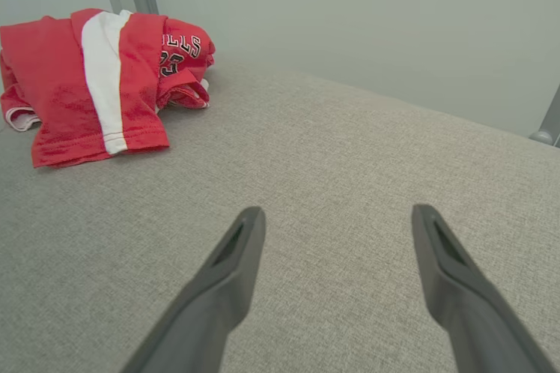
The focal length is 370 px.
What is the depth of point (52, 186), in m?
0.303
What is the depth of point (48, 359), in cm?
20.6
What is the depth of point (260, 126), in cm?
37.4
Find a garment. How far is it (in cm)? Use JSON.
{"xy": [96, 70], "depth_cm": 31.7}
